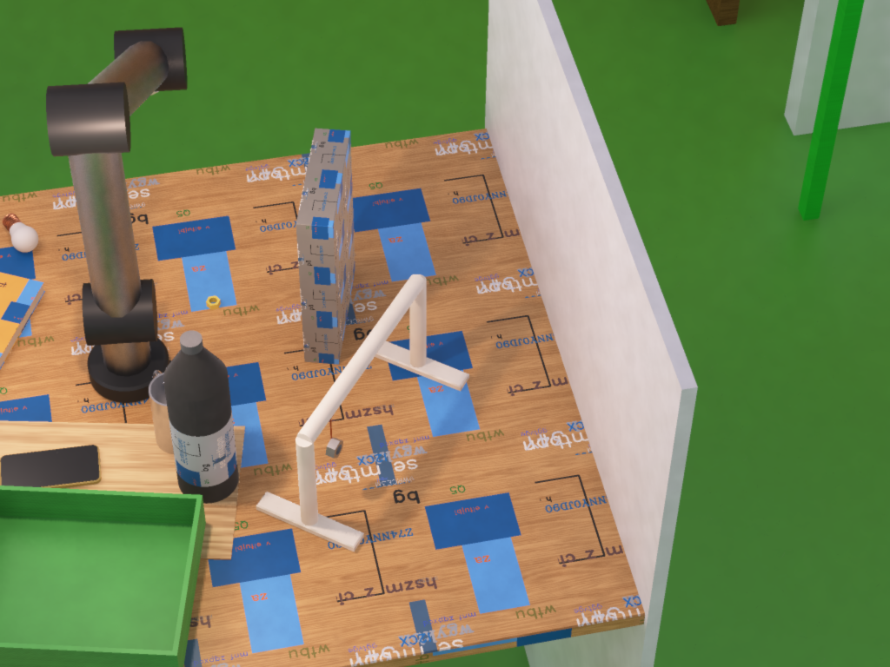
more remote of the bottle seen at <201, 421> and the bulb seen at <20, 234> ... The bulb.
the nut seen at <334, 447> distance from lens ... 2.93m.
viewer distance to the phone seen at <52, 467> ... 3.04m.
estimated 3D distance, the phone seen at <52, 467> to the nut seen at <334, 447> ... 0.43m.
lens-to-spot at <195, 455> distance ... 2.92m.
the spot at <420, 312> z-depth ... 3.07m.
